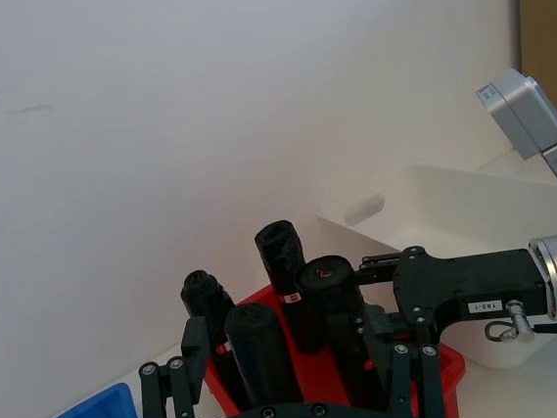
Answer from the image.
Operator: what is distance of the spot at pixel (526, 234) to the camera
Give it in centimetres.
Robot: 48.3
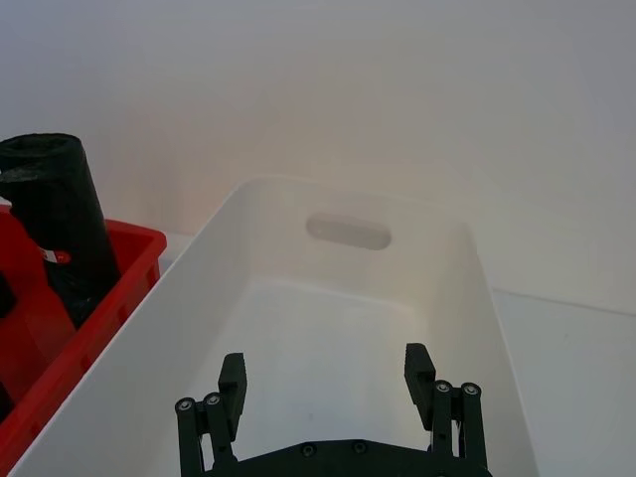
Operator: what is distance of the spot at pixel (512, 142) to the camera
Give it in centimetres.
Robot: 33.4
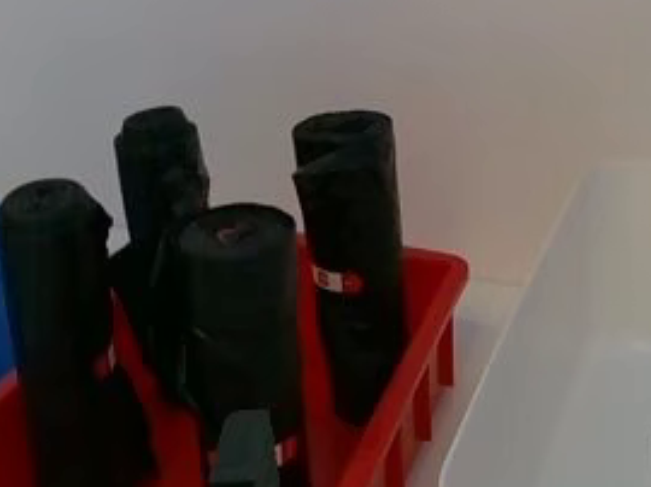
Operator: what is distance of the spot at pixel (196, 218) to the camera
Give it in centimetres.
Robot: 37.1
